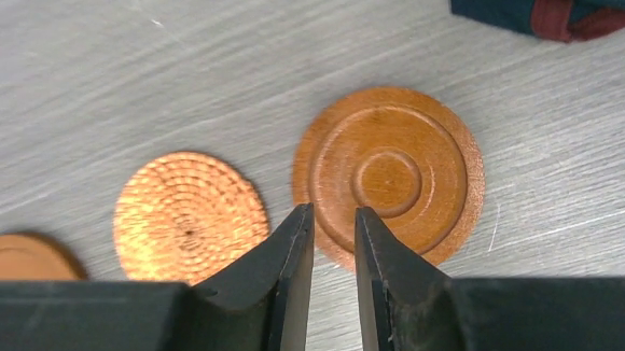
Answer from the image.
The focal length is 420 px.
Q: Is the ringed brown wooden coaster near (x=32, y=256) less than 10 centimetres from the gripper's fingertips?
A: Nope.
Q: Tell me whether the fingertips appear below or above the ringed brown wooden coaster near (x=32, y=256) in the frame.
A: Above.
